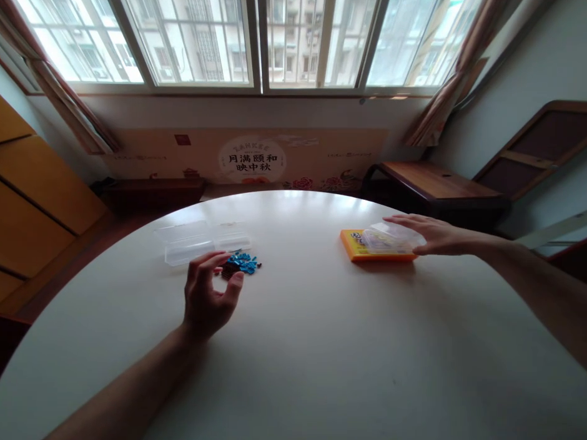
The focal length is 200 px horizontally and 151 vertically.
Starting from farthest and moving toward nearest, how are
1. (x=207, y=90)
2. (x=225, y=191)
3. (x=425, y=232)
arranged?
1. (x=225, y=191)
2. (x=207, y=90)
3. (x=425, y=232)

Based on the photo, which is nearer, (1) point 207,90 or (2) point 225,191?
(1) point 207,90

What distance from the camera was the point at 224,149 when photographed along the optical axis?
1.639 metres

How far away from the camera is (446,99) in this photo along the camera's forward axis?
1.499m

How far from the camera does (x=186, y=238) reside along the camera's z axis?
1.395 feet

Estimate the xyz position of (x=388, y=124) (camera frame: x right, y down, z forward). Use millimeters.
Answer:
(765, -1033, 1687)

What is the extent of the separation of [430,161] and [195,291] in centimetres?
215.3

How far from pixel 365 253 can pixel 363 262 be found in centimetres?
2.8

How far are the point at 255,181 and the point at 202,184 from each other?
50.7 centimetres

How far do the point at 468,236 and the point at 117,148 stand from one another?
7.009ft

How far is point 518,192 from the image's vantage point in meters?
1.155

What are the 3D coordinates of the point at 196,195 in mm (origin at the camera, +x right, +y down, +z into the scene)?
(-934, -314, 1867)

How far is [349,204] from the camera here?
8.926ft

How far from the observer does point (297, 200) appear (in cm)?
235.1

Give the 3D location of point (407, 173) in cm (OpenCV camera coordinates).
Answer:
(83.5, -45.4, 154.1)

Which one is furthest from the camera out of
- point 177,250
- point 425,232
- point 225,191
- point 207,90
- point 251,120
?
point 225,191

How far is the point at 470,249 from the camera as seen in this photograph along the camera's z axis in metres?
0.289

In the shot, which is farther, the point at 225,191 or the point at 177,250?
the point at 225,191

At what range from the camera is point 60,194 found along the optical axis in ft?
3.397

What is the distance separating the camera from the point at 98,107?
4.134 feet

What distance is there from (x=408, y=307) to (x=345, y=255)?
0.484 feet

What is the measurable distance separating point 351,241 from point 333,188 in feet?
5.946

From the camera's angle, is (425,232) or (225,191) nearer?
(425,232)
